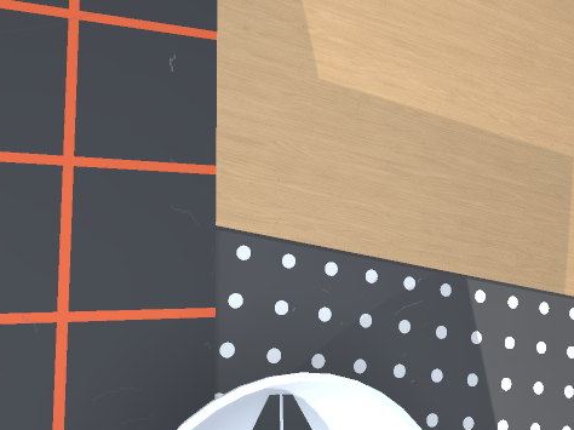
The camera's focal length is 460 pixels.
How should I move — left/right, up/down — so the gripper aims at the point at [141, 225] in centimetres?
left: 5.4; up: 4.2
Lateral offset direction of the point at [348, 336] relative to the TCP: left or right?
right
What's the distance from my viewpoint to the point at [141, 225] in centimetres? Digits only.
18.1
With 20 cm more along my pointing direction, would I still be short of the point at [348, 336]? Reply YES or NO.
NO.
